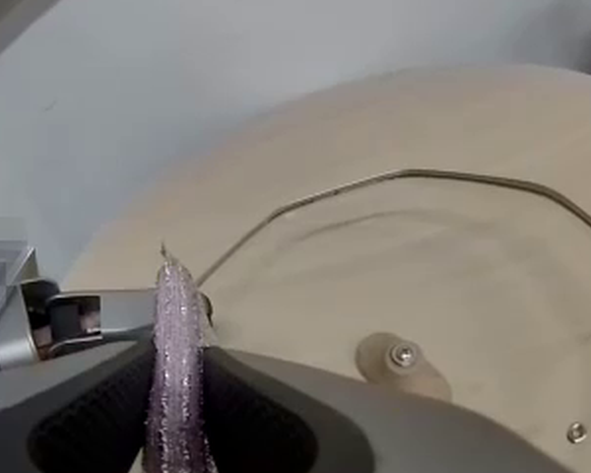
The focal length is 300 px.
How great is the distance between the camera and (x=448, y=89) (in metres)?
0.561

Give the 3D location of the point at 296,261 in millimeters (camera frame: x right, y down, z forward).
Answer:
(1, 26, 326)

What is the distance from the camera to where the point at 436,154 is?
1.334ft

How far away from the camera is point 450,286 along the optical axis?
0.253m

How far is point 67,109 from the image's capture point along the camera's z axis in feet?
2.525

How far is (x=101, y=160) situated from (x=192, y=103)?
17.27 inches

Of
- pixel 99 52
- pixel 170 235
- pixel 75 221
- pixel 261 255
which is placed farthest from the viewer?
pixel 75 221

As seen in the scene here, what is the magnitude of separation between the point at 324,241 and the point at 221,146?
0.468 m

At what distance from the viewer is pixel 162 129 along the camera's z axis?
2.783 feet

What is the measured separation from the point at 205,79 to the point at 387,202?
67.5 centimetres

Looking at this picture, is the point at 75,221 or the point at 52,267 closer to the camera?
the point at 75,221

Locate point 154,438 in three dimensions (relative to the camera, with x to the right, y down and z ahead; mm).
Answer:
(-42, 72, 87)

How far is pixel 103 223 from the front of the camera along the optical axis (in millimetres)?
1098

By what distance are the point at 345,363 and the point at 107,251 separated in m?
0.436

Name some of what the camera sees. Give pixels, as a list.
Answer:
- lid (534,272)

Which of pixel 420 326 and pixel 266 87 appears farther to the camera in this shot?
pixel 266 87

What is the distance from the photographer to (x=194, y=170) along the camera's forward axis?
626 millimetres

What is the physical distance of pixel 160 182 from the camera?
64.1 cm
